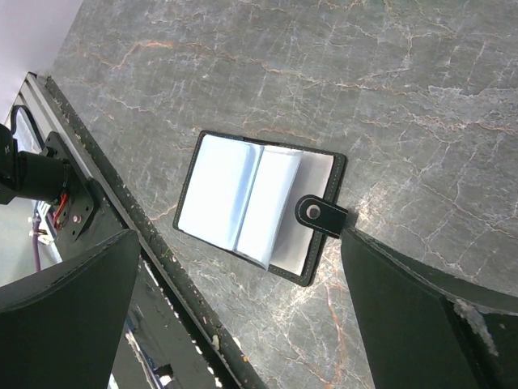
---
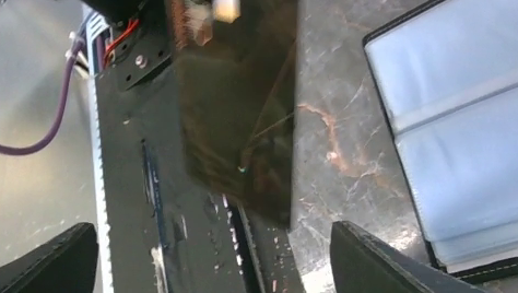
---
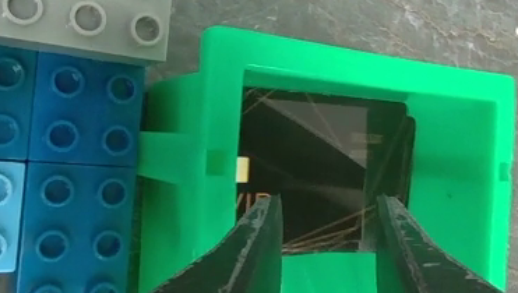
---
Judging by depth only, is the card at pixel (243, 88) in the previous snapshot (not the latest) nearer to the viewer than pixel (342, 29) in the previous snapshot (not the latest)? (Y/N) Y.
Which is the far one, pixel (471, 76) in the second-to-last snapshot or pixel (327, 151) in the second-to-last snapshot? Pixel (327, 151) in the second-to-last snapshot is more distant.
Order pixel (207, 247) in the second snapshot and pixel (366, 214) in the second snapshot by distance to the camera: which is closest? That's pixel (366, 214) in the second snapshot.
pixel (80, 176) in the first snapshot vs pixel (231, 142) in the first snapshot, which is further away Pixel (80, 176) in the first snapshot.
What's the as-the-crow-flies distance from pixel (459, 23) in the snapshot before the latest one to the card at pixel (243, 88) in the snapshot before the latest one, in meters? About 0.167 m, straight-line.
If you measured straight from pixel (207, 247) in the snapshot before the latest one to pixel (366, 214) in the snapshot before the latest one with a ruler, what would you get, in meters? Best guess: 0.112 m.
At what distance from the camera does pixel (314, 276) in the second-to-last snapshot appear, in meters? Close to 0.268 m.
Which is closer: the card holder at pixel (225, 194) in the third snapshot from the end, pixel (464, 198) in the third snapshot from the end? Looks like pixel (464, 198) in the third snapshot from the end.
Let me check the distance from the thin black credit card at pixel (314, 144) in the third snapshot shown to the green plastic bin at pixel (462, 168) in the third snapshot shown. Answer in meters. Roughly 0.056 m in a straight line.
